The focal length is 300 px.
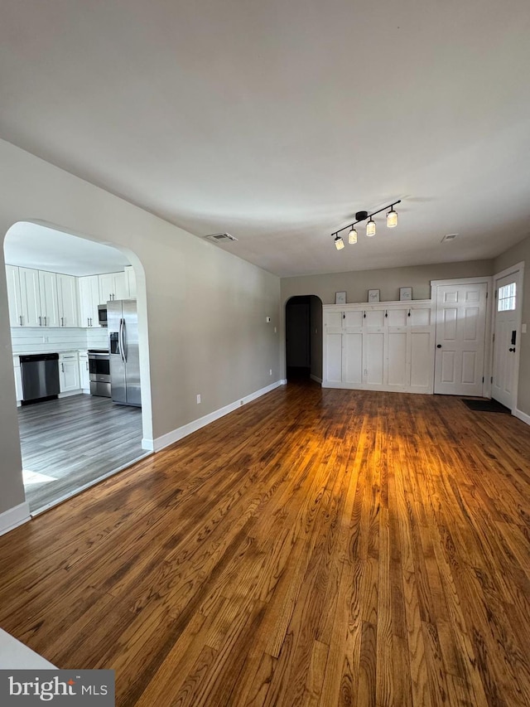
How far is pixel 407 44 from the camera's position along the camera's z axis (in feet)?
4.24

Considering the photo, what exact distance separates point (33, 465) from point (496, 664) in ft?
11.8

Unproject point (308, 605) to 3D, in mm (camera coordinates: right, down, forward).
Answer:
(208, 1202, 1409)

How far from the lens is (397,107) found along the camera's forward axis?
1.67 meters

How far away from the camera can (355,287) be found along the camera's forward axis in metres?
6.32

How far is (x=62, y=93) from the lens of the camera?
1521mm

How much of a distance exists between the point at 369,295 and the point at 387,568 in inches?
212

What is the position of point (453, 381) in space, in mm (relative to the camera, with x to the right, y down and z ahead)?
(3647, 545, 5715)

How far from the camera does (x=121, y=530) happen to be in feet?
6.46

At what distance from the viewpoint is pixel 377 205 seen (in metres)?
3.01

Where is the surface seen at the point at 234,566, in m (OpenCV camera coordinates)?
(-0.17, 1.19, 1.65)

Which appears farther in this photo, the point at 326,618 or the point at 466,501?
the point at 466,501

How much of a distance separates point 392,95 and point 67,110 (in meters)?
1.79

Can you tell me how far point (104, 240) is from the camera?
8.66ft

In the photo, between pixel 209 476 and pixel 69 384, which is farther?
pixel 69 384

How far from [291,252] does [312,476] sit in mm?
3414

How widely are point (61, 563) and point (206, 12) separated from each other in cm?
275

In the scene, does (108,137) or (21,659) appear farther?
(108,137)

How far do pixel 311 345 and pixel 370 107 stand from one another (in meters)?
6.54

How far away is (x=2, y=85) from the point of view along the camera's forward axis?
1464 mm

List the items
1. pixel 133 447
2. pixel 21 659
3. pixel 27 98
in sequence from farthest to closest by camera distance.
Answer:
1. pixel 133 447
2. pixel 27 98
3. pixel 21 659

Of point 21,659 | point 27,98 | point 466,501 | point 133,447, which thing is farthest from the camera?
point 133,447

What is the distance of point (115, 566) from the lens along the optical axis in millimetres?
1657
